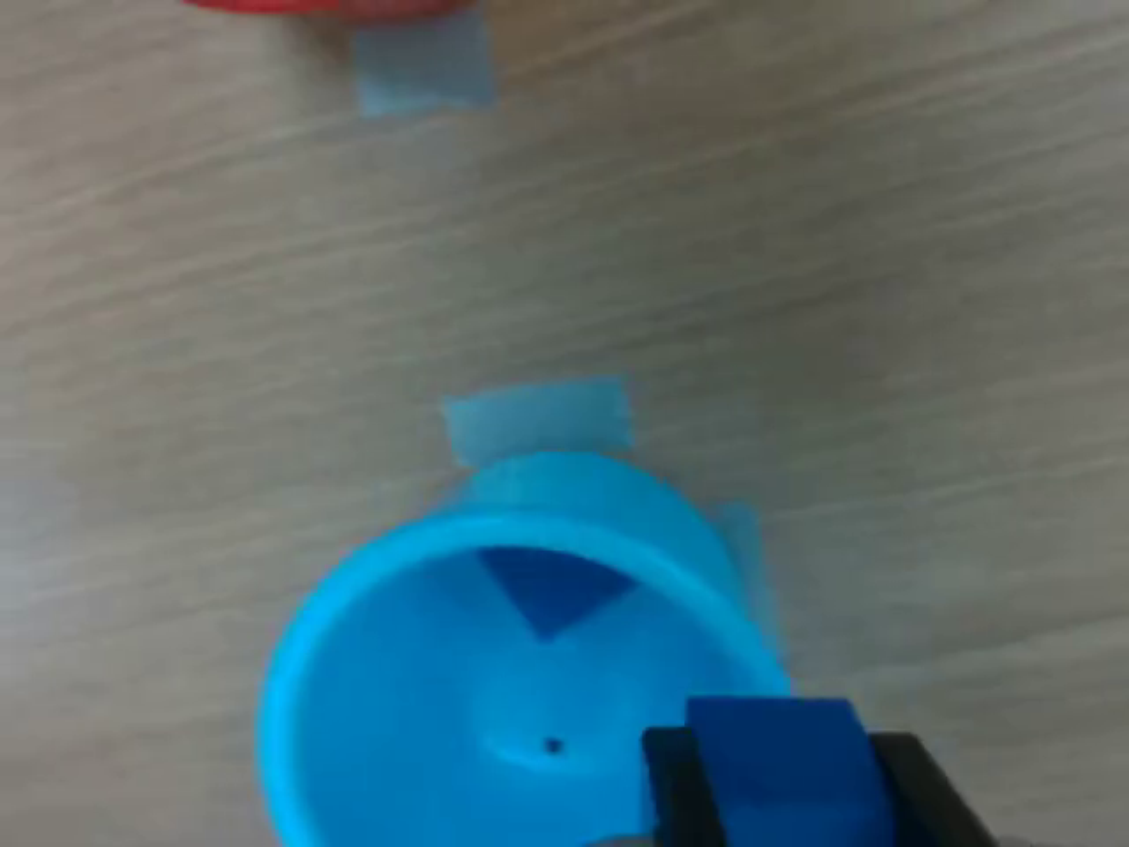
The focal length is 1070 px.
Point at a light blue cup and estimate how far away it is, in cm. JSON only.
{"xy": [468, 683], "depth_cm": 27.1}
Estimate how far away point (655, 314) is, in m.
0.246
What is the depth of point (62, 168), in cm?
25.6
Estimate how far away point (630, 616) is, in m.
0.261
